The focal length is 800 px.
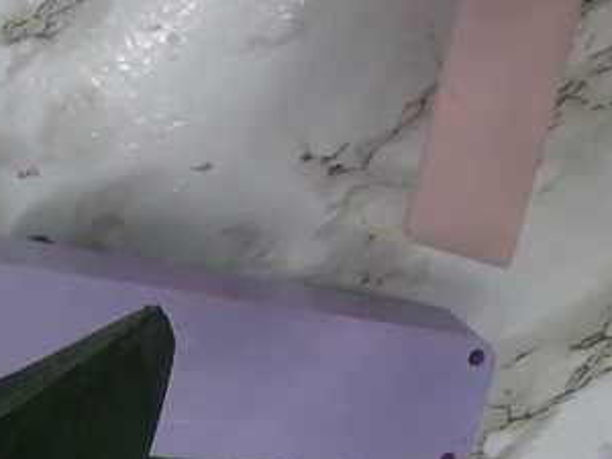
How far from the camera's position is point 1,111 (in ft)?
0.86

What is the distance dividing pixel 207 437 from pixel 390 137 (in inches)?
4.25

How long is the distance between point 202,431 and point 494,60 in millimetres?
135

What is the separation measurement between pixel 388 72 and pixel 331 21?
0.92 inches

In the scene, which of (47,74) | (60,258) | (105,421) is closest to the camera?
(105,421)

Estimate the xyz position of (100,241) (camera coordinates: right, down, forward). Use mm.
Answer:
(-66, 4, 276)

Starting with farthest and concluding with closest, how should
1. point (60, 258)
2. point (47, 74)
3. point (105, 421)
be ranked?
point (47, 74) > point (60, 258) > point (105, 421)

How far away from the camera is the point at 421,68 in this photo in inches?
9.90

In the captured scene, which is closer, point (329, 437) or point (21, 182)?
point (329, 437)

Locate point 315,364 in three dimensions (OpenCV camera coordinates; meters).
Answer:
(0.003, 0.040, 0.240)

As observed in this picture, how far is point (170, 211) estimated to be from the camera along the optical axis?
271mm

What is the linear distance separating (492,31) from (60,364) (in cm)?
11.4

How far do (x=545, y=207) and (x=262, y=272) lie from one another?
0.10m

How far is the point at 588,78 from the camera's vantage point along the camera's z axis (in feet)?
0.82

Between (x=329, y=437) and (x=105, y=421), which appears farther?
(x=329, y=437)

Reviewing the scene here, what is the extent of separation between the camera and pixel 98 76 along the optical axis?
0.26 metres

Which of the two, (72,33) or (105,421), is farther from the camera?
(72,33)

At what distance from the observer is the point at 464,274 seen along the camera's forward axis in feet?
0.90

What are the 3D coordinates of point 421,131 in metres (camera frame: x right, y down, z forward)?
(0.038, -0.032, 0.258)

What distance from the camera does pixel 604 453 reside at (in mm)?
297

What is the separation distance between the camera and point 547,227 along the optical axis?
26.7 cm

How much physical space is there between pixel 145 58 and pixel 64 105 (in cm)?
3.0

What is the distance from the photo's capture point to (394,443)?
25.2 cm
